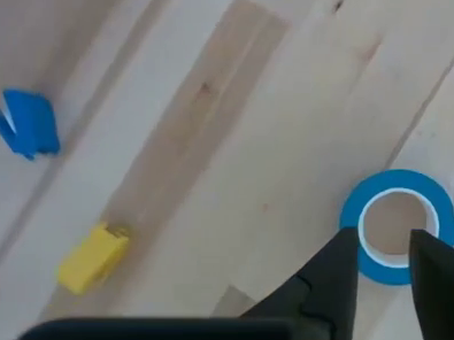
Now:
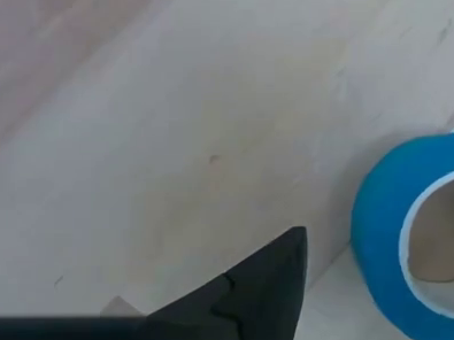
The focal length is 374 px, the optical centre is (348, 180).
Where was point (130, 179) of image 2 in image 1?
[228, 219]
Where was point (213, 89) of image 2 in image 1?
[261, 168]
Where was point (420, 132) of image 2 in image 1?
[370, 172]
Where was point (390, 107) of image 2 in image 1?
[351, 161]
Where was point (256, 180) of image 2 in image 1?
[289, 211]
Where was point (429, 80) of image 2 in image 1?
[370, 143]
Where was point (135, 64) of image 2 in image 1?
[223, 163]
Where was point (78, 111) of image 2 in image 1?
[201, 190]
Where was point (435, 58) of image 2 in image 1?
[371, 131]
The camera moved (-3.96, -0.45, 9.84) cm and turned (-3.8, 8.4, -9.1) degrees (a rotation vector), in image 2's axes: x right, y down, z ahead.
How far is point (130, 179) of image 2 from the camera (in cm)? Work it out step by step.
Same point in image 1: (228, 219)
Lens distortion: small
Corrected for the turn = (228, 219) rotated by (3.8, -8.4, 9.1) degrees = (162, 171)
Disparity in x = 162 - 130 = 32 px
Pixels from centre = 162 - 348 = -186 px
Depth = (focal length · move right - pixels from centre · move ahead) / disparity = (374 · (-3.96) - (-186) · 9.84) / 32 = (-1481.04 - (-1830.24)) / 32 = 349.2 / 32 = 10.9 cm
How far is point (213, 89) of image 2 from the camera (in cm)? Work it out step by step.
Same point in image 1: (261, 168)
Lens distortion: small
Corrected for the turn = (261, 168) rotated by (3.8, -8.4, 9.1) degrees = (205, 123)
Disparity in y = 123 - 89 = 34 px
Pixels from centre = 123 - 180 = -57 px
Depth = (focal length · move down - pixels from centre · move ahead) / disparity = (374 · (-0.45) - (-57) · 9.84) / 34 = (-168.3 - (-560.88)) / 34 = 392.58 / 34 = 11.5 cm
